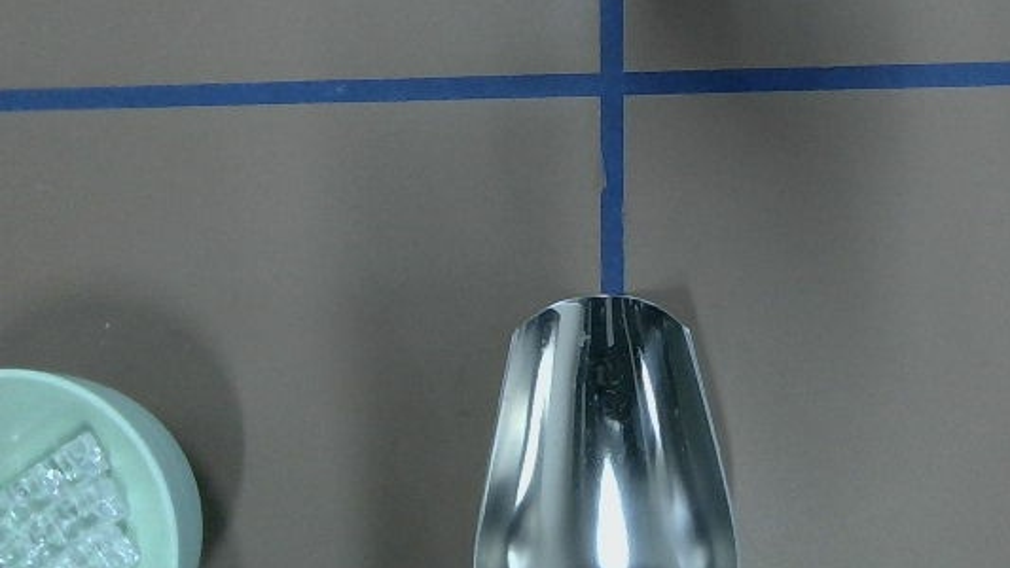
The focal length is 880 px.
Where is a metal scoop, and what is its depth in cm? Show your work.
Position in the image: (607, 495)
Edges: (486, 479), (724, 479)
Apparent span = 724 - 486 = 238 px
Actual span ≈ 9.3 cm
Distance = focal length × actual span / apparent span = 880 × 9.3 / 238 = 34.4 cm
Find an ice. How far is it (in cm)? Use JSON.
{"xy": [57, 521], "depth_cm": 37.5}
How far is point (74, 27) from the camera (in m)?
0.394
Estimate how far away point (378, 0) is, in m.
0.384
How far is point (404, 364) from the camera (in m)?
0.373
